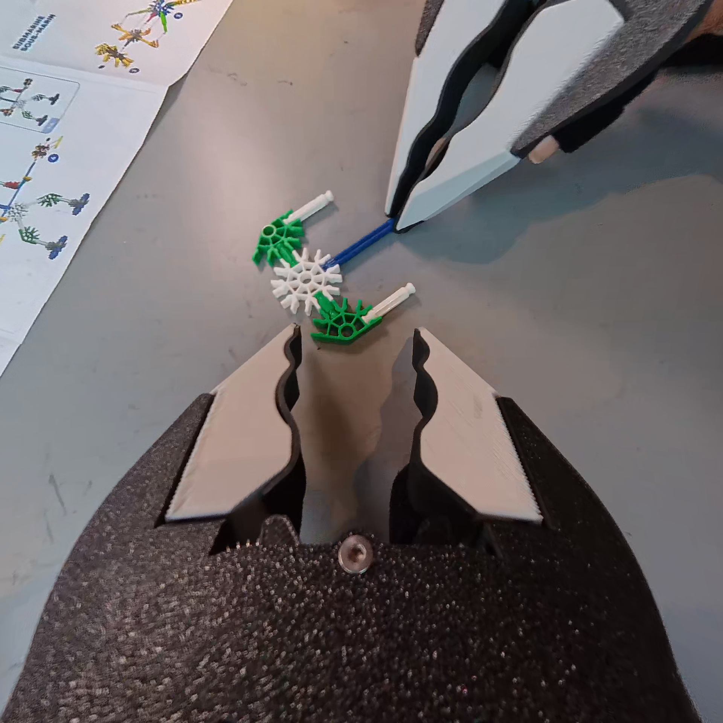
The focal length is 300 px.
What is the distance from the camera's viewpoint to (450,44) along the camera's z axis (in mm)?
123

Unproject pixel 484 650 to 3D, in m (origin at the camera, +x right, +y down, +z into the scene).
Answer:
(0.017, 0.040, 0.042)

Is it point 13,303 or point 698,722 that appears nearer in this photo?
point 698,722

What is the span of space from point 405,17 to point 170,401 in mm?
309

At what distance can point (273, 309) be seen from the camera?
6.54 inches

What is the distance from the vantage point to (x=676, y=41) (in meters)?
0.089

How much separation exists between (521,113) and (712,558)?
200 mm

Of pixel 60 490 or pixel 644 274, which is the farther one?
pixel 644 274

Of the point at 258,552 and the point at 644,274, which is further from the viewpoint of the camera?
the point at 644,274

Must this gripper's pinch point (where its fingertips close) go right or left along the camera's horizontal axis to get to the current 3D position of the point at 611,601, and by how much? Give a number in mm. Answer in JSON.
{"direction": "right", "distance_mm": 41}

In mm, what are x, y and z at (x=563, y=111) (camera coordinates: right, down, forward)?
(71, -88, 107)

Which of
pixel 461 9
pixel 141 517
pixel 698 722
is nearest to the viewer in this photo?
pixel 698 722

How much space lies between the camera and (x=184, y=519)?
0.061 m

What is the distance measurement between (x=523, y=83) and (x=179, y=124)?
0.686ft

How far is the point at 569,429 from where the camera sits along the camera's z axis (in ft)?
0.477

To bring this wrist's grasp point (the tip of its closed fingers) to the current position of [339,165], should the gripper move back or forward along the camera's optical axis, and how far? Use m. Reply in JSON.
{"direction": "forward", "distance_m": 0.037}

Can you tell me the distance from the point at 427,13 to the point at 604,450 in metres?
0.204

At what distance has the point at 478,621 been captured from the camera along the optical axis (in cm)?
4.5

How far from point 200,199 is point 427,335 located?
6.49 inches

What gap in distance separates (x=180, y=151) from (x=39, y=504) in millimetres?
213

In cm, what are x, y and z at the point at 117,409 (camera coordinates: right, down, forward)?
(-12.4, 2.5, 15.4)

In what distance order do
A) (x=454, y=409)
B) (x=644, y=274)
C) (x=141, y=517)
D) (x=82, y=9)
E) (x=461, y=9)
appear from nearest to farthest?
(x=141, y=517) < (x=454, y=409) < (x=461, y=9) < (x=644, y=274) < (x=82, y=9)

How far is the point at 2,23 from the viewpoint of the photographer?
0.735 feet

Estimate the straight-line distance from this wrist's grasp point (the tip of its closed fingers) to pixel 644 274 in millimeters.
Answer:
157

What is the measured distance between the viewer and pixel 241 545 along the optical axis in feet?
0.215

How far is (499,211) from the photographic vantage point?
0.584 ft

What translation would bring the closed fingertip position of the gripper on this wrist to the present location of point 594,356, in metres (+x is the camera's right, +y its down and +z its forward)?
(0.118, 0.012, 0.001)
